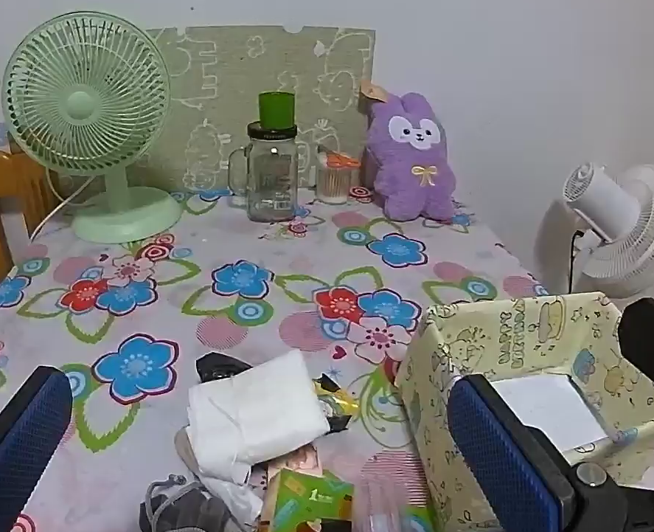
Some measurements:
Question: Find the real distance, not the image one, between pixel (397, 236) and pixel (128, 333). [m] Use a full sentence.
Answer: The estimated distance from pixel (128, 333) to pixel (397, 236) is 0.396 metres.

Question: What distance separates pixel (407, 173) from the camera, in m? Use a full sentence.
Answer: The range from the camera to pixel (407, 173) is 0.685 metres.

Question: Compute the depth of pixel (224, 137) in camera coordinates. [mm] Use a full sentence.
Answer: The distance between the lens and pixel (224, 137) is 731 millimetres.

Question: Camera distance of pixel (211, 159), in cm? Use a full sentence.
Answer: Along the camera's viewing axis, pixel (211, 159) is 74.6 centimetres out.

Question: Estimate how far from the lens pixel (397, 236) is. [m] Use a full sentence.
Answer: The distance between the lens and pixel (397, 236) is 0.658 metres.

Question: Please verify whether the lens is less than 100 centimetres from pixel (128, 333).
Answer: yes

